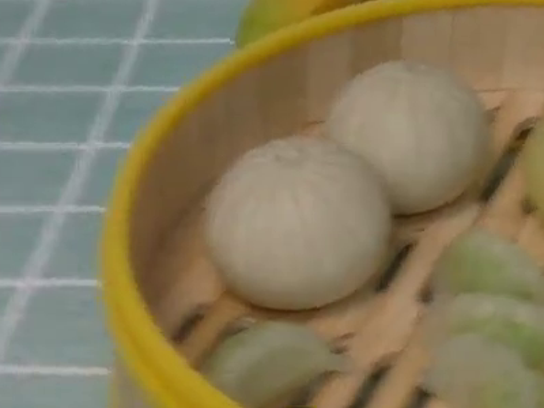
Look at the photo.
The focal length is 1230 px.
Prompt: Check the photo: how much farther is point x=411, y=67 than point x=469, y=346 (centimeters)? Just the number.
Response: 6.6

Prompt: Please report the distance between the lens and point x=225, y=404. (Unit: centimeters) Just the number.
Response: 25.1

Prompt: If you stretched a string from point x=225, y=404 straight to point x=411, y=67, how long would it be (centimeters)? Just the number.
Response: 15.2

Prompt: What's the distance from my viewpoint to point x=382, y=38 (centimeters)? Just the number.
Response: 40.1

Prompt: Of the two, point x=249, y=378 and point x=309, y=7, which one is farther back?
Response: point x=309, y=7

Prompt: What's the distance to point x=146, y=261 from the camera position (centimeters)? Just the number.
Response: 33.6

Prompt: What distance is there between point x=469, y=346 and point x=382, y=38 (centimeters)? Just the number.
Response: 13.4

